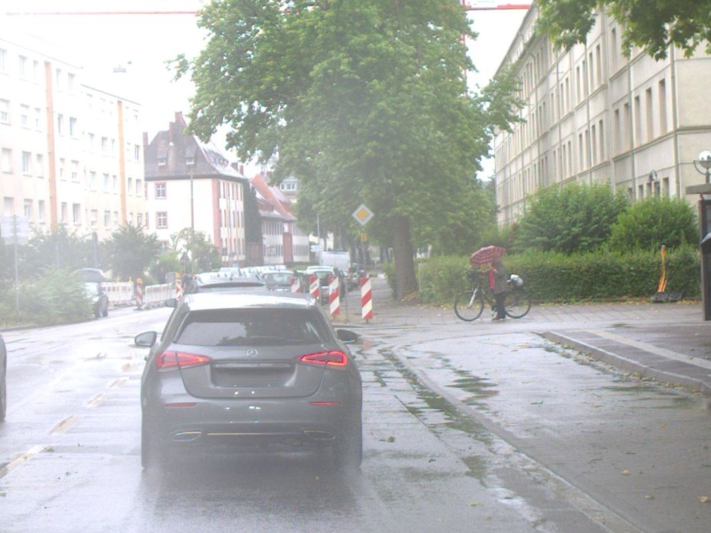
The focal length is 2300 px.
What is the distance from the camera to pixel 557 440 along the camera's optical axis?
2085 cm

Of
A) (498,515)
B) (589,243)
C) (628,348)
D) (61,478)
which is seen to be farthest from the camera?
(589,243)

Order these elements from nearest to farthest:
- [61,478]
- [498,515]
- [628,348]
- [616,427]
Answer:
[498,515]
[61,478]
[616,427]
[628,348]

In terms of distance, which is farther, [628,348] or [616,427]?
[628,348]

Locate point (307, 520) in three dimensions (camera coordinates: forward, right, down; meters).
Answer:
(17.41, -0.36, 1.91)

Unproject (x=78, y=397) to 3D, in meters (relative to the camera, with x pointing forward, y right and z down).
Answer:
(17.35, -2.10, 0.98)

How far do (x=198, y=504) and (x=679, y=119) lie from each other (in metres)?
56.6

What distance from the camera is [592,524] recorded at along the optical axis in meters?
14.2

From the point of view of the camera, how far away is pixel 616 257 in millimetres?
61302

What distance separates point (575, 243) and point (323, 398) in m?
48.2

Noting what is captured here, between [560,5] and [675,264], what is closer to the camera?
[560,5]

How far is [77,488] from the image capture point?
17.2 m

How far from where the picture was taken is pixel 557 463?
18650 millimetres

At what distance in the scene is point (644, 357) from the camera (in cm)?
3414

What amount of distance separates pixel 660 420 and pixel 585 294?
1541 inches

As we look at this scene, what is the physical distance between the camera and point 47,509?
15116 millimetres

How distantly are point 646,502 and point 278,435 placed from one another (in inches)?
126

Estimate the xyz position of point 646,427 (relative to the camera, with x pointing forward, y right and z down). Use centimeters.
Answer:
(2234, 281, 155)

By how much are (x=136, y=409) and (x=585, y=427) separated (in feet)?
21.2

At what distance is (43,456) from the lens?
19.8 meters

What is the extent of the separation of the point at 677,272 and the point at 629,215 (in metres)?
5.57

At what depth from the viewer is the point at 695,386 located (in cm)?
2906
